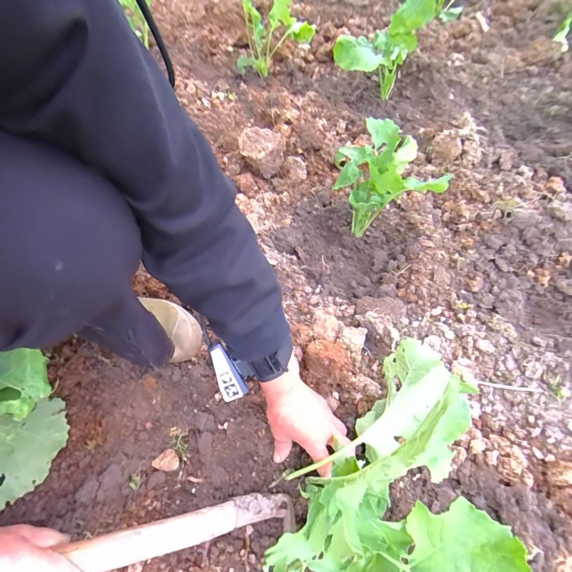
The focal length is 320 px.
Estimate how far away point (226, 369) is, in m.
0.360
